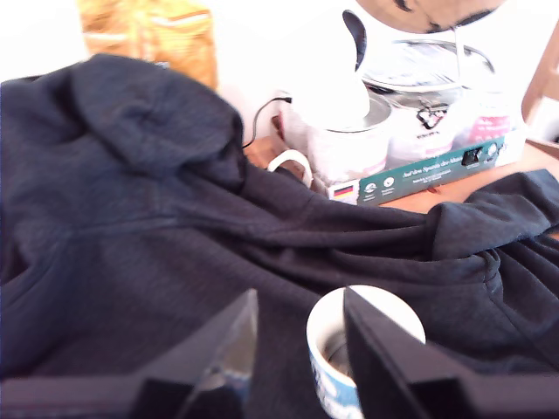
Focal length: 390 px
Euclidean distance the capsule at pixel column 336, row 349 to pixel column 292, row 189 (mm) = 197
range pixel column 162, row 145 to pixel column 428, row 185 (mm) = 343
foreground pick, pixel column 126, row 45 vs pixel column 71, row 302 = pixel column 71, row 302
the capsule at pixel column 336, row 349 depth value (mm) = 340
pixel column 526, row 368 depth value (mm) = 334
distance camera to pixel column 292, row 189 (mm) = 471
